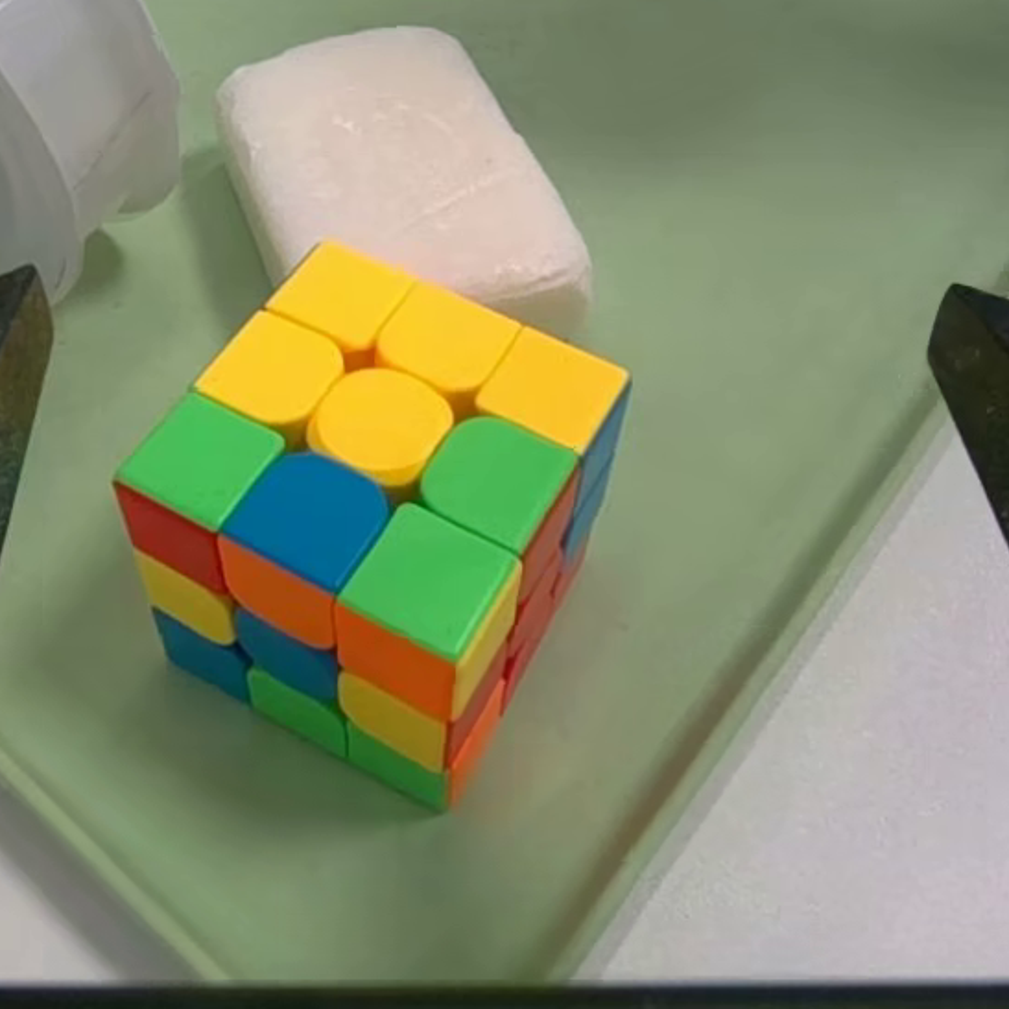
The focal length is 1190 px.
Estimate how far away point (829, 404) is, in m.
0.243
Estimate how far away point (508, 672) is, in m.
0.186
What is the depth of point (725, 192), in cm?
28.3
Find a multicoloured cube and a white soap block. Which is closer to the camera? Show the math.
Multicoloured cube: pixel (367, 480), depth ≈ 16.4 cm
White soap block: pixel (384, 163), depth ≈ 24.7 cm
Comparison: 16.4 < 24.7
Closer to the camera: multicoloured cube
